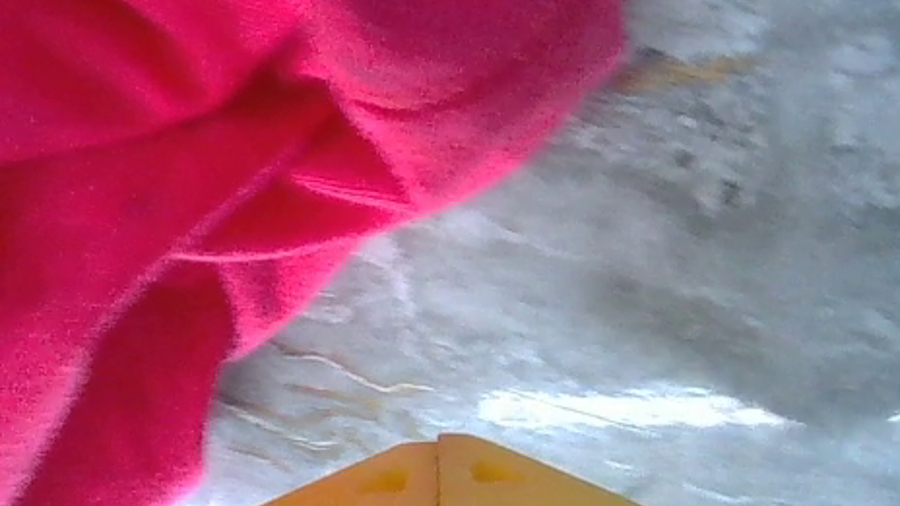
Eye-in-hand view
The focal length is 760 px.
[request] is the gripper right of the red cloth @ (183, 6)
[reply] Yes.
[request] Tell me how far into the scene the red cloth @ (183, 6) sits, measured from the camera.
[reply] 9.5 centimetres.
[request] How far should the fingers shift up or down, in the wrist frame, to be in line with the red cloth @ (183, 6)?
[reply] Up by 5.2 centimetres.
